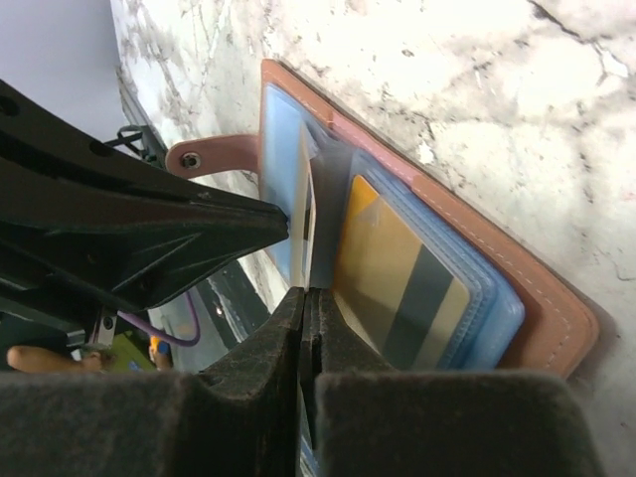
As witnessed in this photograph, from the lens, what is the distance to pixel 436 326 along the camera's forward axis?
0.11m

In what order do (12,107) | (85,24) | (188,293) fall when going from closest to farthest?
(12,107), (188,293), (85,24)

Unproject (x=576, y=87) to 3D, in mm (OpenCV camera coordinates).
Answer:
(48, -28, 78)

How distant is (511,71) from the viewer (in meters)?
0.09

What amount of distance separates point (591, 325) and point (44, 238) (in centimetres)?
17.4

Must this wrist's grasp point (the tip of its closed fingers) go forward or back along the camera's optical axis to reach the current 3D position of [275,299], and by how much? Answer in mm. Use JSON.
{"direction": "forward", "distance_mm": 106}

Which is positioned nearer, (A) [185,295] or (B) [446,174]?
(B) [446,174]

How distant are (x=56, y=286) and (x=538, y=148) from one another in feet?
0.62

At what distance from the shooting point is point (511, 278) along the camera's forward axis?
0.10 m

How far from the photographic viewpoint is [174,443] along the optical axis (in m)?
0.03

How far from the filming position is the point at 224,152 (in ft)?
0.71

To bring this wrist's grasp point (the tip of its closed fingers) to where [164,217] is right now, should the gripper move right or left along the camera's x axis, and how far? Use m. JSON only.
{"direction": "left", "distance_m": 0.057}

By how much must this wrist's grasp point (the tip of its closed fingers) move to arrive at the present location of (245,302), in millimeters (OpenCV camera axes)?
(-50, 28, 168)

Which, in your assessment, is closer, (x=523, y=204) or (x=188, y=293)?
(x=523, y=204)

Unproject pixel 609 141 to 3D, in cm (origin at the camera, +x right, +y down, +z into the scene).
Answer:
(5.2, -1.7, 7.5)

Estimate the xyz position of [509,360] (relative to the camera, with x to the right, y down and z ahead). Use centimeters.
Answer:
(4.5, 2.8, 9.9)

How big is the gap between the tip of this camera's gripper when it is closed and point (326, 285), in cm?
1.2

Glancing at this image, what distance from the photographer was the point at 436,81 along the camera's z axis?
0.11 metres

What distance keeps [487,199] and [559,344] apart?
0.118 feet

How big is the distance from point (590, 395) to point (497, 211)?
4.4 centimetres

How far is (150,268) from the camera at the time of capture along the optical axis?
0.19 m

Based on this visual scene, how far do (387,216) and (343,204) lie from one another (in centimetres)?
2.4

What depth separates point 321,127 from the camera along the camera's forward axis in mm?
151

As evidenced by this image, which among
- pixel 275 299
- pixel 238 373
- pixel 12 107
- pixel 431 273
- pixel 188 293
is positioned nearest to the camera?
pixel 238 373

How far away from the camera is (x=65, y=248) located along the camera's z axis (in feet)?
0.55

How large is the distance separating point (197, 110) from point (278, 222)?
0.547 feet

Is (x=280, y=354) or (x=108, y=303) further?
(x=108, y=303)
